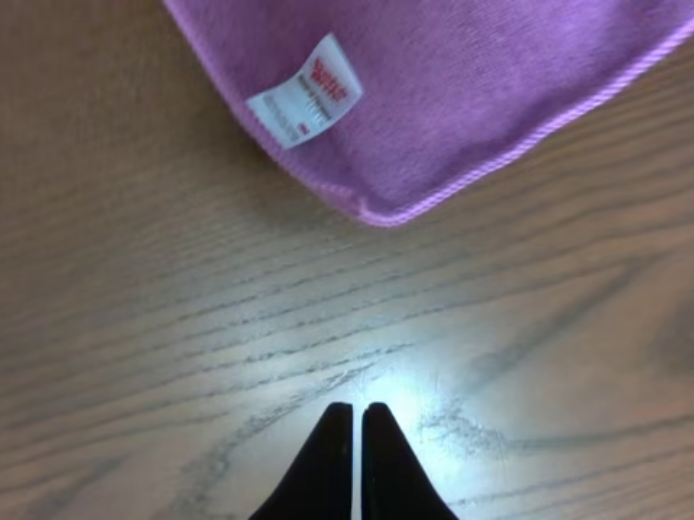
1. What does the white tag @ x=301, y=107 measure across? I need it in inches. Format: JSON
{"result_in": 0.8}
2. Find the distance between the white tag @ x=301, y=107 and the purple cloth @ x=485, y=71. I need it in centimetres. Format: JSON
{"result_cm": 6.1}
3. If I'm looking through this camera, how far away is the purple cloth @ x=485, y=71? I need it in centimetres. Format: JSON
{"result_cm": 15.4}
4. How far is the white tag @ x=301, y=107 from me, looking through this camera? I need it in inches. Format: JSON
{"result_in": 5.9}
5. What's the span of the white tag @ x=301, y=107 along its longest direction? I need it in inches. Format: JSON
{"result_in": 1.3}
